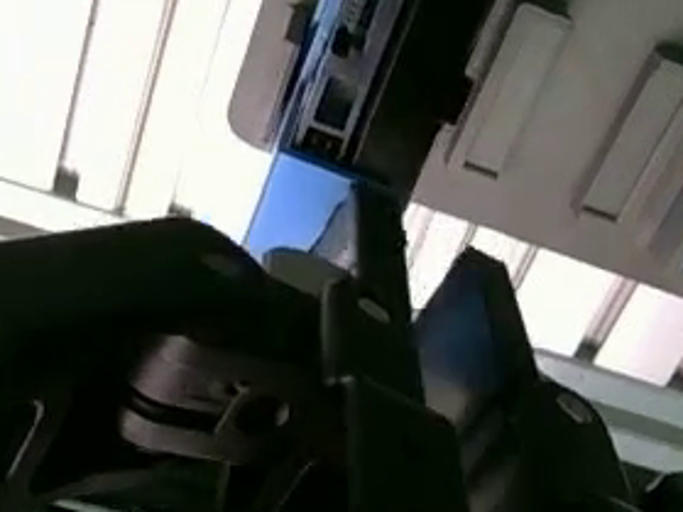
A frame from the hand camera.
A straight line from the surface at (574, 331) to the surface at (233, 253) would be twenty-six centimetres long.
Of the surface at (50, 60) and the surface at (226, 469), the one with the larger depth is the surface at (50, 60).
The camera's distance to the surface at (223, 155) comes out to thirty-three centimetres.
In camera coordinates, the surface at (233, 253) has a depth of twelve centimetres.
